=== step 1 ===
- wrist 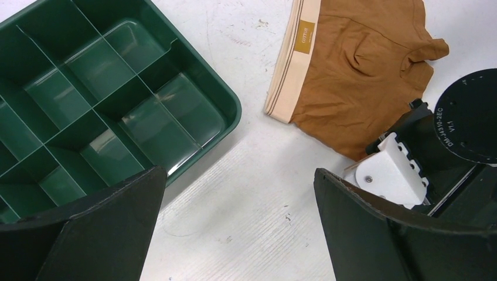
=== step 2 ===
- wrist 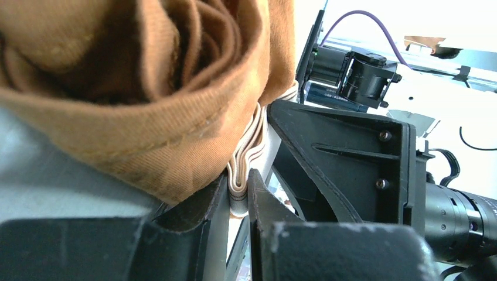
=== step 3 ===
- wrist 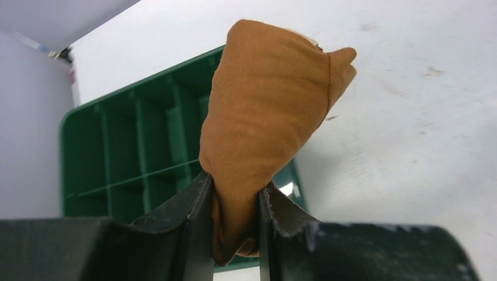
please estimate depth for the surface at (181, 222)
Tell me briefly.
Approximately 6.7 cm.

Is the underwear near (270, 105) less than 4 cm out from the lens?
No.

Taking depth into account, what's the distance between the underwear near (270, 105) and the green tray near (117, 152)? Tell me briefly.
Somewhere around 33.0 cm.

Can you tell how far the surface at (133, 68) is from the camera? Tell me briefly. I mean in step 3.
About 44.3 cm.

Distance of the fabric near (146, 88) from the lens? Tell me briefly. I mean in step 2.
7.0 cm from the camera.

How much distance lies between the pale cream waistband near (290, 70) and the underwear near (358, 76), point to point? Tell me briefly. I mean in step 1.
Just about 10.6 cm.

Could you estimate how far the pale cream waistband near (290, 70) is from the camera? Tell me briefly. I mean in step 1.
37.4 cm from the camera.

